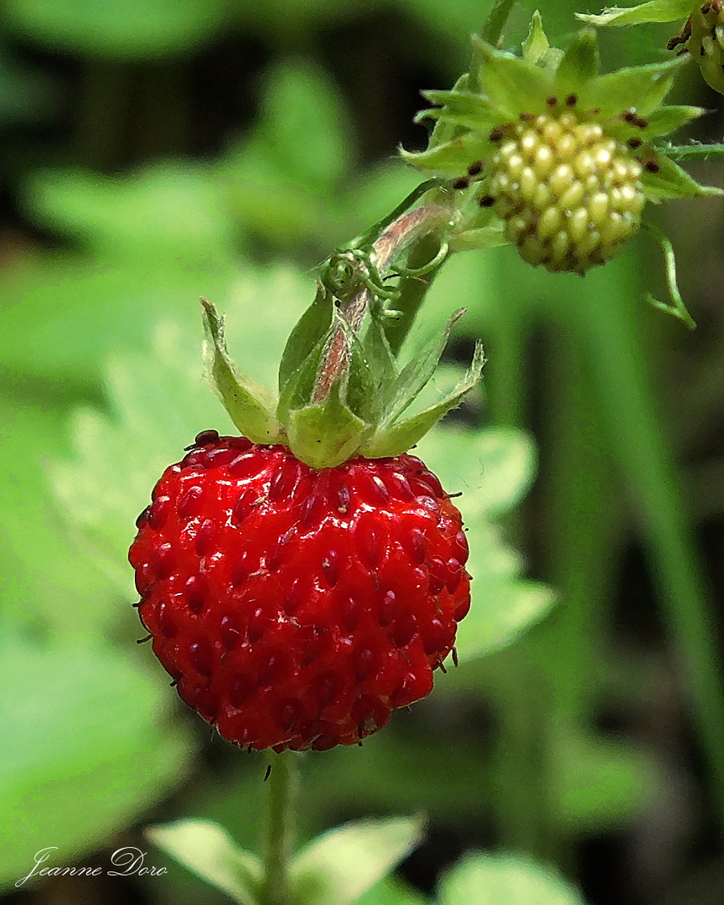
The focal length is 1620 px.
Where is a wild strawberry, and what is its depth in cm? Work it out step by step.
Position in the image: (310, 534)
Endpoints: (265, 747), (400, 217)
Span in pixels = √((400 - 265)² + (747 - 217)²) = 547 px
Real span ≈ 1.9 cm
Depth = focal length · real span / span in pixels = 1620 · 1.9 / 547 = 5.6 cm
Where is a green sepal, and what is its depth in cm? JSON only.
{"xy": [237, 385], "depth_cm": 5.7}
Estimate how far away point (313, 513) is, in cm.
5.6
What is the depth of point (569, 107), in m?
0.053
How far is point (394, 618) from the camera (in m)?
0.056
